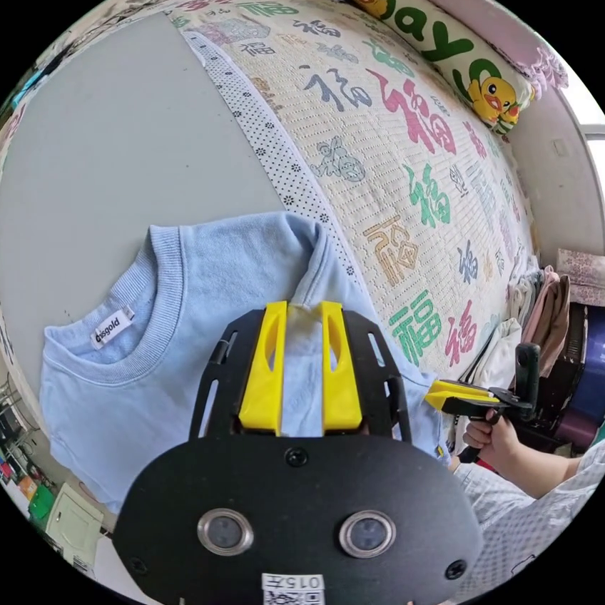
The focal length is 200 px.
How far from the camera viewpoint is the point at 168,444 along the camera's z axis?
0.19 meters

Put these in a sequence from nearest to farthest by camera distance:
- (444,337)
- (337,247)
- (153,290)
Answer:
(153,290) → (337,247) → (444,337)

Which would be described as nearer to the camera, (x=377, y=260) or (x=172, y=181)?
(x=172, y=181)

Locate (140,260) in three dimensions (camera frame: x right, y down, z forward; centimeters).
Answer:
(-16.9, -4.4, 16.4)

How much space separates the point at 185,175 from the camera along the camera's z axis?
0.18 meters

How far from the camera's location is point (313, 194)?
0.23m

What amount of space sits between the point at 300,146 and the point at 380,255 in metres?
0.19

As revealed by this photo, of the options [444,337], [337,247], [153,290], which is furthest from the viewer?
[444,337]

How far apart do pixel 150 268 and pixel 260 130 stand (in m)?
0.21

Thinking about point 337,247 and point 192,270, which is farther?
point 337,247

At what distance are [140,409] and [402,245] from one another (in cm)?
43.4

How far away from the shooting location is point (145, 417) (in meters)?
0.18

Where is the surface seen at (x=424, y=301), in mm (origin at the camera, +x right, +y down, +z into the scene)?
(213, -1, 310)

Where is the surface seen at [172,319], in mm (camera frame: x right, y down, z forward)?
(-134, 17, 180)

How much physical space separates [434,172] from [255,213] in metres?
0.37

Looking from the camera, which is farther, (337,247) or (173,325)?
(337,247)

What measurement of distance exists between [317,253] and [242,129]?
19.4cm

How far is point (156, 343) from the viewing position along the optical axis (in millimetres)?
176

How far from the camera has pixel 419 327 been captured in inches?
12.30

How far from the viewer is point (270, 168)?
0.687 ft

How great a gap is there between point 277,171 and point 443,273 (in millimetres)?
333

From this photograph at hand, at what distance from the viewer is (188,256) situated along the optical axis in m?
0.18

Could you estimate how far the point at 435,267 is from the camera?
0.31 m
